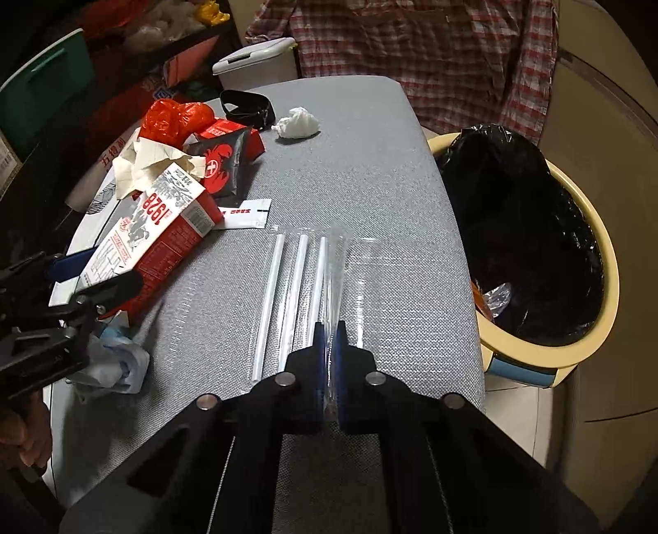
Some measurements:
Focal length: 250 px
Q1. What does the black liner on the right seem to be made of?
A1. It seems to be made of thin plastic.

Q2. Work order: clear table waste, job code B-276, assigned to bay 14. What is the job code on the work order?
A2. B-276

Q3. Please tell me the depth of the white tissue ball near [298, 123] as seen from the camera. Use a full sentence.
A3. Seen from the camera, the white tissue ball near [298, 123] lies at a depth of 21.0 centimeters.

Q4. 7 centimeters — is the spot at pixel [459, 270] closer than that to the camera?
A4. no

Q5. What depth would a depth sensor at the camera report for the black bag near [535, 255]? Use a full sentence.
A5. In camera coordinates, the black bag near [535, 255] has a depth of 27.3 centimeters.

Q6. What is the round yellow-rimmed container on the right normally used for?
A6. It is normally used for collecting rubbish.

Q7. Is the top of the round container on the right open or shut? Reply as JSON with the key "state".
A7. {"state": "open"}

